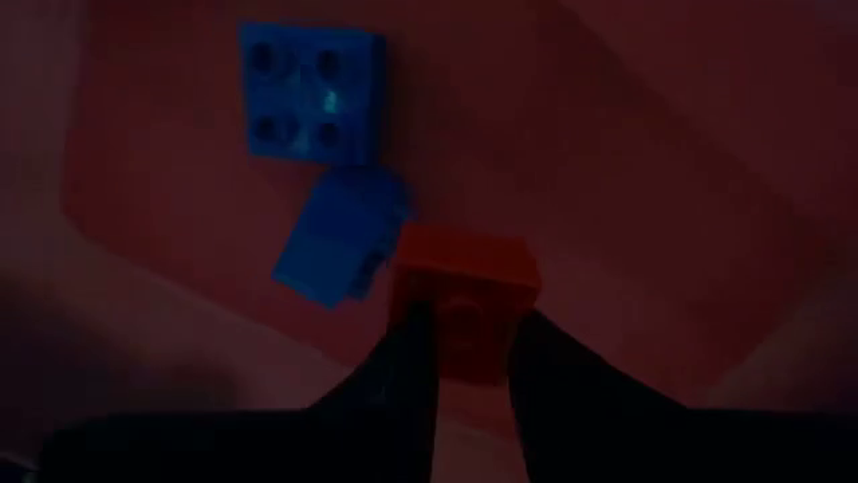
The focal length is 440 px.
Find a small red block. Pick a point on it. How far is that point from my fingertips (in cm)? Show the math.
Where the fingertips would meet: at (475, 317), depth: about 10.9 cm
Small red block: at (463, 283), depth: about 9.4 cm
Forward = object depth - fingertip depth = 9.4 - 10.9 = -1.5 cm
Right of the fingertips: about -0.4 cm
Down from the fingertips: about -1.0 cm
Total distance = sqrt(forward^2 + right^2 + down^2) = sqrt((-1.5)^2 + (-0.4)^2 + (-1.0)^2) = 1.8 cm
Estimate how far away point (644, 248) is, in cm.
13.2
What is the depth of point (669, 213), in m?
0.13
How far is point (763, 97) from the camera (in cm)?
11.3
